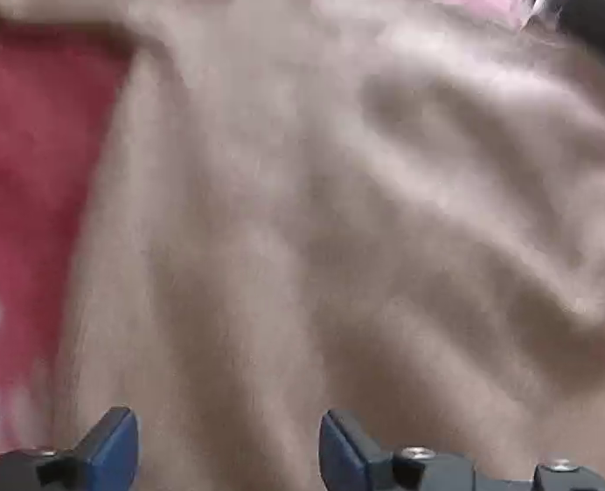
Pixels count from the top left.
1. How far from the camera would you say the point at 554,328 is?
0.263 meters
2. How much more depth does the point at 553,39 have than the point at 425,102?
0.173 meters
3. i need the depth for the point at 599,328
0.272 meters
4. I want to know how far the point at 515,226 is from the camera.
0.306 meters
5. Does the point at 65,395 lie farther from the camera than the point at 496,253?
no
